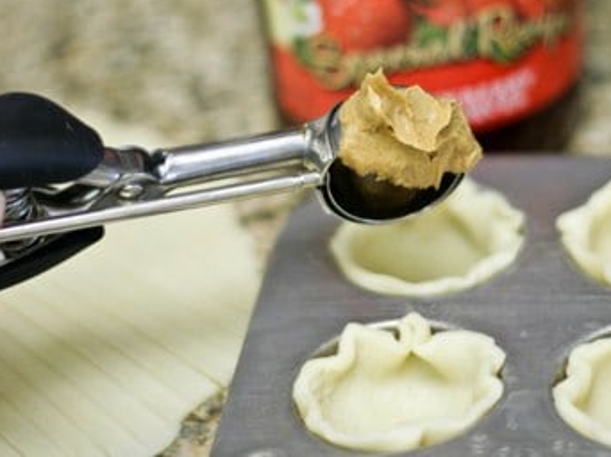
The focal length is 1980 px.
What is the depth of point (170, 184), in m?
0.441
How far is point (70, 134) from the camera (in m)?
0.426
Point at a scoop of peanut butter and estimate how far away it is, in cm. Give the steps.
Pixel: (404, 134)
Endpoints: (340, 116), (479, 156)
Span in pixels = √((479 − 340)² + (156 − 116)²) = 145 px
Actual span ≈ 3.2 cm
Depth = focal length × actual span / span in pixels = 1980 × 3.2 / 145 = 43.7 cm
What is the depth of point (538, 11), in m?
0.527
